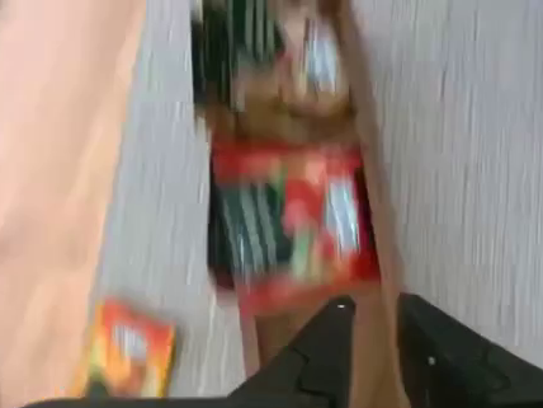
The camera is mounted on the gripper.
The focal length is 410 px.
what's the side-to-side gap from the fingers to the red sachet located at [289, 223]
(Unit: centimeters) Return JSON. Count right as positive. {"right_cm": -2.9}
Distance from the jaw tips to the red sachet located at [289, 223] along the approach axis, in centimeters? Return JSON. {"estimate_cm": 7.4}
